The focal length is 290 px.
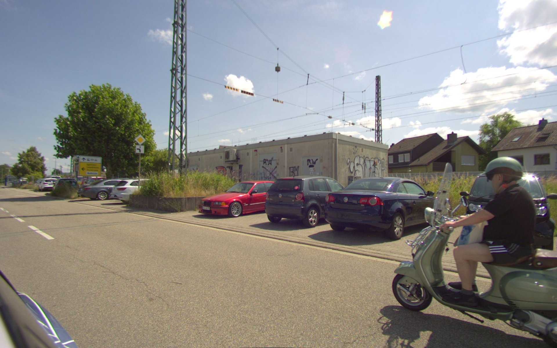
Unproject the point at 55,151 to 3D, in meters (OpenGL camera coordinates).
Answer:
(-16.85, 1.62, -22.27)

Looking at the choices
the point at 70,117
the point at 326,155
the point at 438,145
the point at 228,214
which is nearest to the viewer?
the point at 228,214

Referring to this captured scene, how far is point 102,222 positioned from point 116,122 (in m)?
15.7

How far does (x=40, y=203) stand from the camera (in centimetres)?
1902

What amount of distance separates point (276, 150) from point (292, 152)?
4.03 feet

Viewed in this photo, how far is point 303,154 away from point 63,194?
2035cm

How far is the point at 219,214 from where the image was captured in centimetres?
1031

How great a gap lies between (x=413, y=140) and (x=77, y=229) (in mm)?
42804

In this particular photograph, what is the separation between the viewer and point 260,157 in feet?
57.8

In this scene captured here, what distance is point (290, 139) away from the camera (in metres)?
15.8

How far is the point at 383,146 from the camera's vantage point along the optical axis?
17.8 meters

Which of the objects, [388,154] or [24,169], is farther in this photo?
[24,169]

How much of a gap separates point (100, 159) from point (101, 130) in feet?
7.92

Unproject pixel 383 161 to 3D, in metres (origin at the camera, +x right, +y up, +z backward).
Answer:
(6.80, 0.71, -17.90)

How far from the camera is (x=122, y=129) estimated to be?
22.8 m

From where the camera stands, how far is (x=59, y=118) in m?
21.7

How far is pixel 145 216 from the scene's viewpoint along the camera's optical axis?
11.8 metres

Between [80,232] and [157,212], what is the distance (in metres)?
4.29

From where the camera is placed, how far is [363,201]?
21.2ft

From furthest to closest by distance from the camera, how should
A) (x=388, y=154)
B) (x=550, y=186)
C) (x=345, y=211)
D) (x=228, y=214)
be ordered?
(x=388, y=154), (x=228, y=214), (x=345, y=211), (x=550, y=186)

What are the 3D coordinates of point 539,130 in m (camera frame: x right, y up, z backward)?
(35.30, 5.56, -38.47)

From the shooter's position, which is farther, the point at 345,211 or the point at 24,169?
the point at 24,169

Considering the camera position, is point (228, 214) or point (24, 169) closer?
point (228, 214)
